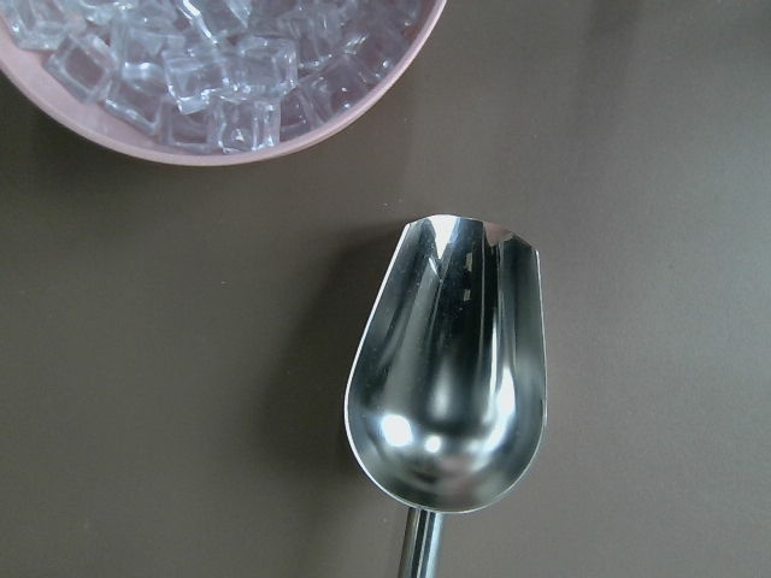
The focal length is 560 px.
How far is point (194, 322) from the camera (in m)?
0.311
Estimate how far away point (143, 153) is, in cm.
21.2
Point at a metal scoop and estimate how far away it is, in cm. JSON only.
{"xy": [446, 394], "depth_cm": 29.4}
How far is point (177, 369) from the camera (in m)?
0.312
